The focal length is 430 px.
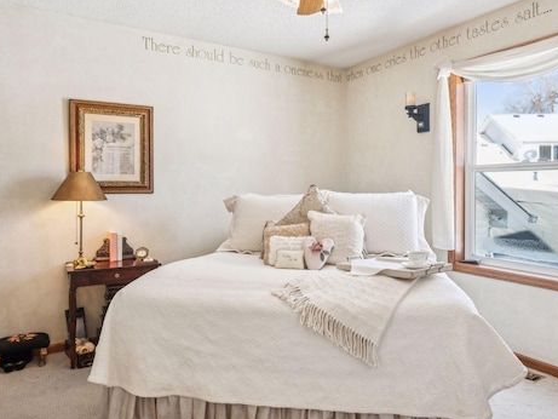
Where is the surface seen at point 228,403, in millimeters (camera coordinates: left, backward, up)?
(207, -1807, -801)

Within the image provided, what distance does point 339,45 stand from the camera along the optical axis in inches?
150

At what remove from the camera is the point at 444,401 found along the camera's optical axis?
161 centimetres

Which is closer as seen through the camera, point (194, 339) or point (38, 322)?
point (194, 339)

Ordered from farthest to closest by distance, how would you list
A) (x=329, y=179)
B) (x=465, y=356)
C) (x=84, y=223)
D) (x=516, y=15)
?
(x=329, y=179) → (x=84, y=223) → (x=516, y=15) → (x=465, y=356)

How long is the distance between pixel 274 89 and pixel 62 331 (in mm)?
2757

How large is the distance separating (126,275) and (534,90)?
3245 mm

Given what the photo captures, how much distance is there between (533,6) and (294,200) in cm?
209

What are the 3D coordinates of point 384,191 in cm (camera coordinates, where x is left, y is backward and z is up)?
(-101, -405, 17)

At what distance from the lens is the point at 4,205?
3.14 meters

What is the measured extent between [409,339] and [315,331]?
37 centimetres

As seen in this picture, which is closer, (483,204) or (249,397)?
(249,397)

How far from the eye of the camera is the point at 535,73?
2704 mm

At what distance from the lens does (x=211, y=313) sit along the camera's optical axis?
183 cm

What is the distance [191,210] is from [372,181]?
5.78 ft

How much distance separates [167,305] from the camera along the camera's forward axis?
1.88 metres

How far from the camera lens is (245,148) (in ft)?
13.3

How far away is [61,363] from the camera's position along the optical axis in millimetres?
3117

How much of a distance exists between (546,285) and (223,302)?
7.23 ft

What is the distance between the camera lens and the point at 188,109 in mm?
3763

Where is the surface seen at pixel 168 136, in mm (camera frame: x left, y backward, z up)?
(934, -3688, 627)

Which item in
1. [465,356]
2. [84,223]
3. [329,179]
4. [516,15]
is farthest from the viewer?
[329,179]
